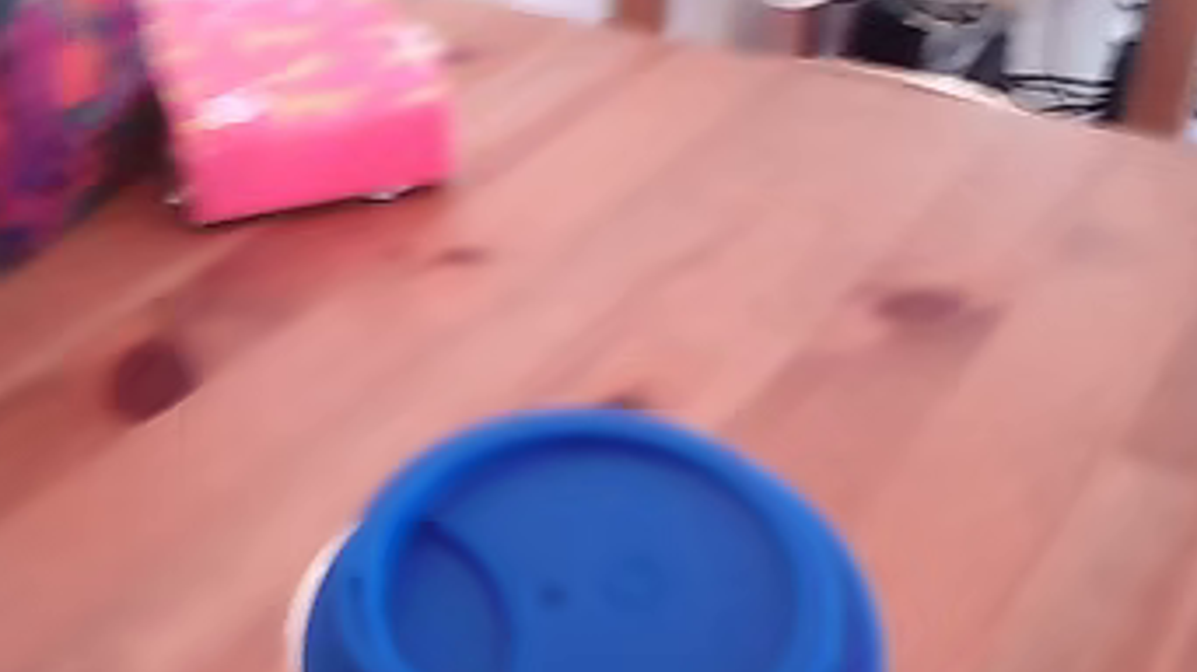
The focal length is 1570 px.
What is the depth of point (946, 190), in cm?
54.1
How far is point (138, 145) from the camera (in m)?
0.549
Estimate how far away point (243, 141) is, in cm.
51.1
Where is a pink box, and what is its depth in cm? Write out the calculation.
Pixel: (306, 99)
Endpoints: (161, 99), (437, 54)
Size in pixels = sqrt((437 - 161)^2 + (99 - 54)^2) = 280 px
Actual size ≈ 9.7 cm
Depth = focal length * actual size / size in pixels = 1570 * 9.7 / 280 = 54.4 cm
